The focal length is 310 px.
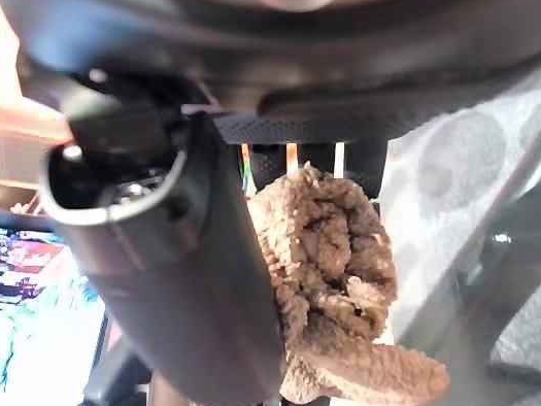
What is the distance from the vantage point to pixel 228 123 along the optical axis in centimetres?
7.5

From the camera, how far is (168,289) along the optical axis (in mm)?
55

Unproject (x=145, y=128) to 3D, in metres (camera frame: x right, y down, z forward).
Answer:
(-0.021, -0.012, 0.054)

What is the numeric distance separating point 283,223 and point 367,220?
0.027 metres

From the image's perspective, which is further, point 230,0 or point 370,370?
point 370,370

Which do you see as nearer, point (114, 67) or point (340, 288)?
point (114, 67)

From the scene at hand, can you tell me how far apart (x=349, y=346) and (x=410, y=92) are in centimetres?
6.6

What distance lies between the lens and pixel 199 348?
2.56 inches

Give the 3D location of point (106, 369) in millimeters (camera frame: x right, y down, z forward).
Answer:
(-79, 80, 147)

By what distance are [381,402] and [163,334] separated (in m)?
0.070

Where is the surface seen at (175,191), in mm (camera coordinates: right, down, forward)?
(-15, -2, 49)

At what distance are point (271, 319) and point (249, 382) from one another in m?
0.018

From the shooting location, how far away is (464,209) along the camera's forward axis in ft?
0.794

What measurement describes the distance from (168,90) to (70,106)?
15mm

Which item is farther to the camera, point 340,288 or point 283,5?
point 340,288

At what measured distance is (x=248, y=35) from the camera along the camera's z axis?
0.048 m

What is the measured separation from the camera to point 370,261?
0.091 m

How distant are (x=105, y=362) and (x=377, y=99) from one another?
0.168 meters

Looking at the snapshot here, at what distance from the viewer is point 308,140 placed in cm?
8.1

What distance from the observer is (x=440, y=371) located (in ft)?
0.302

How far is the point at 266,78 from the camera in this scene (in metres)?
0.054
